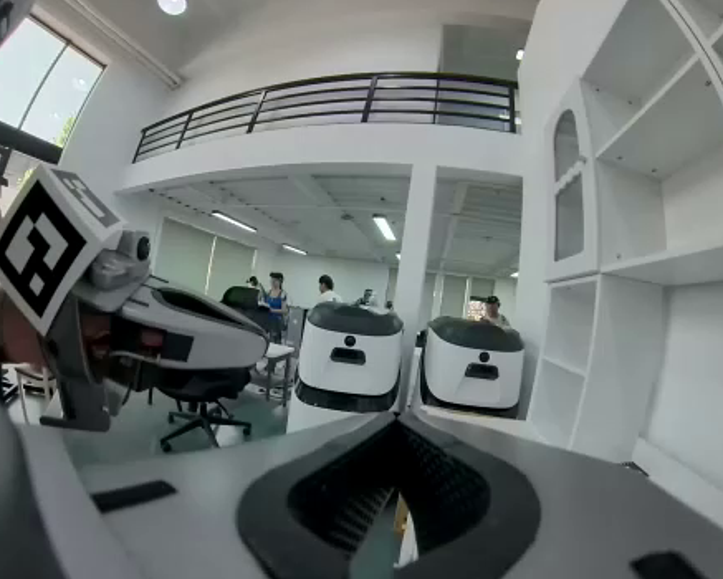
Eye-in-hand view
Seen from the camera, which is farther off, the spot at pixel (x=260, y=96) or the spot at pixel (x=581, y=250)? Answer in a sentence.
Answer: The spot at pixel (x=260, y=96) lies farther out.
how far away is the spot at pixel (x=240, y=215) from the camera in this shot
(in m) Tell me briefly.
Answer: Estimated at 4.65 m.
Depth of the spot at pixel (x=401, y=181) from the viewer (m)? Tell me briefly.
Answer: 2.88 m.
